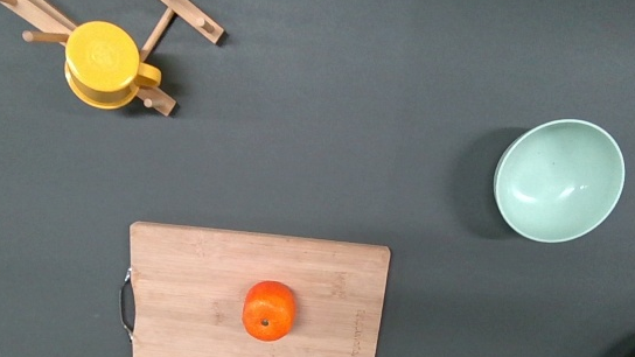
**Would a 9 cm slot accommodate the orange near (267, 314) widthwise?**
yes

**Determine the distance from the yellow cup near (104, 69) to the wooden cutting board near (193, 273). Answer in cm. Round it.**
about 26 cm

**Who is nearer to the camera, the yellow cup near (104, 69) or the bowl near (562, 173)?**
the yellow cup

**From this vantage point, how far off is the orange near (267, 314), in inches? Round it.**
about 21 in

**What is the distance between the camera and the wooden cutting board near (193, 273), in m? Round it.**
about 0.59 m

